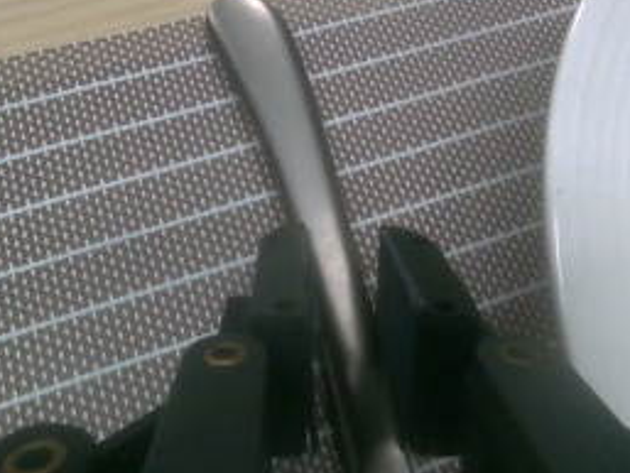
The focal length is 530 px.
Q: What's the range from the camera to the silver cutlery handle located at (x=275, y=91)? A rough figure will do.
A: 4 inches, roughly.
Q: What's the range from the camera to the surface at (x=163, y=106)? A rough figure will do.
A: 5 inches, roughly.
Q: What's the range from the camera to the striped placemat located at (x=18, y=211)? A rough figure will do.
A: 4 inches, roughly.
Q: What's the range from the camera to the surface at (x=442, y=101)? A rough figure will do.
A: 5 inches, roughly.
